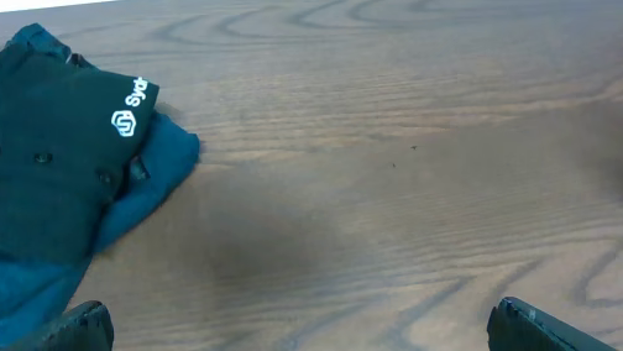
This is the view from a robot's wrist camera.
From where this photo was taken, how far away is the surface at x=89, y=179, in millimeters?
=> Looks like 320mm.
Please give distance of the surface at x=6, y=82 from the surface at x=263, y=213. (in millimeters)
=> Looks like 260mm.
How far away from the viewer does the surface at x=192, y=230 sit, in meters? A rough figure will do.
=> The surface at x=192, y=230 sits about 0.41m away.
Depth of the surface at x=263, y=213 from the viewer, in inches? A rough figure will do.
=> It's 17in away.
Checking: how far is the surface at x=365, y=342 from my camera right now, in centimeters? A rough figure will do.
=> I'd say 36cm.
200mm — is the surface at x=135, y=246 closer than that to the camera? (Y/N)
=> N
